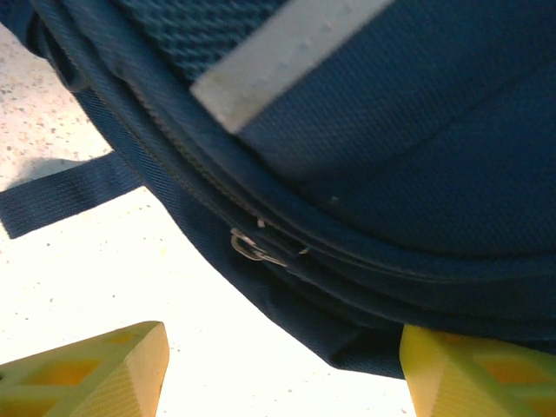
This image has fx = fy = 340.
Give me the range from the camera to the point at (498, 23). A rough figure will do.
~4 cm
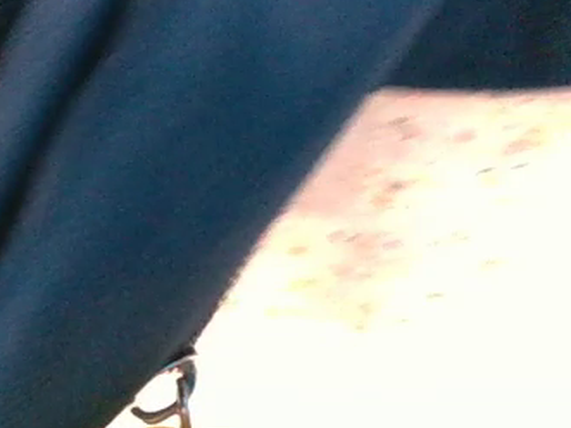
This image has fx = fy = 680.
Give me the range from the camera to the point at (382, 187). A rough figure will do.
~13 cm
